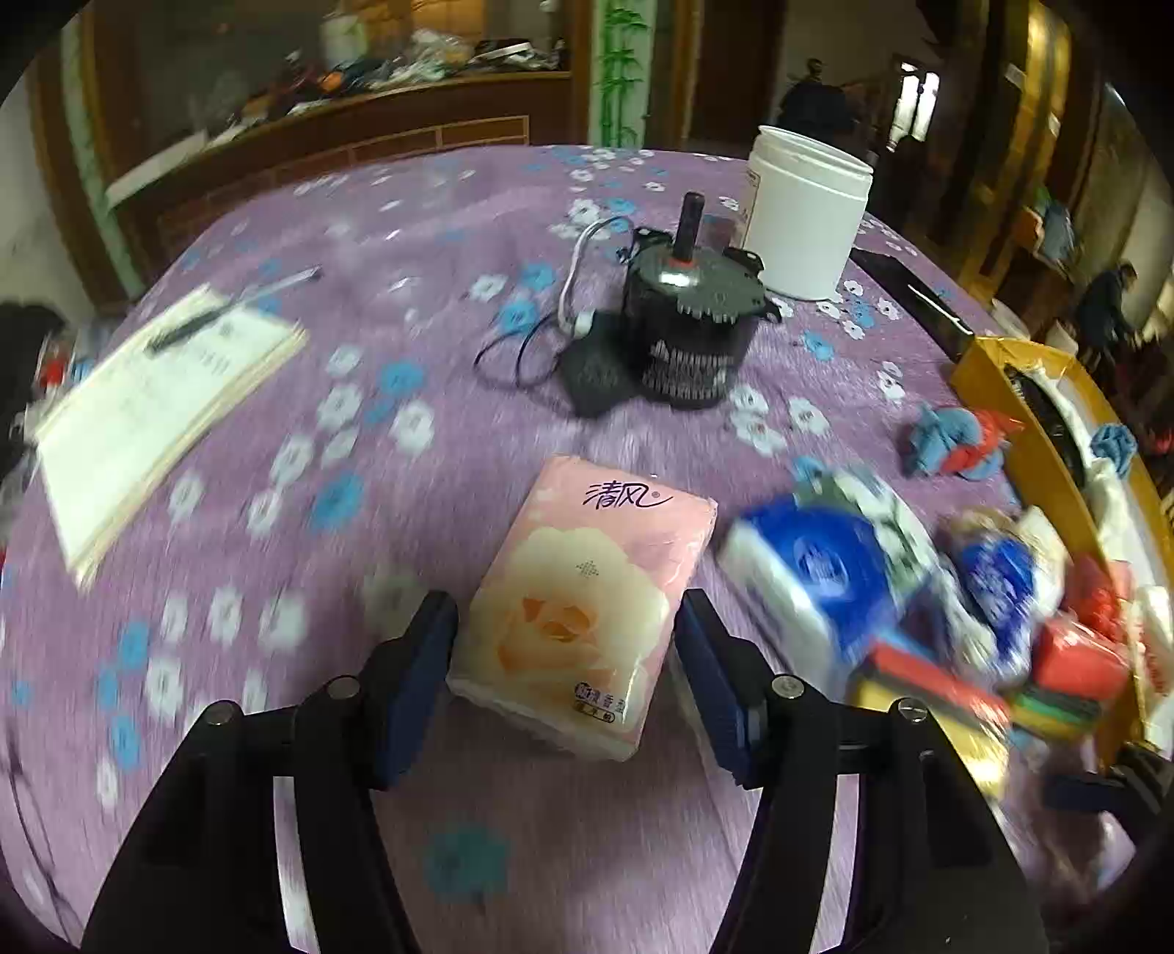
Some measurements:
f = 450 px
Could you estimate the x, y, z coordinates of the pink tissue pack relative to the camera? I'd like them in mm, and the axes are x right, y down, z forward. (1, 32, 98)
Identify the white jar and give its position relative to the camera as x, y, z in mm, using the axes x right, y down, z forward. (143, -169, 202)
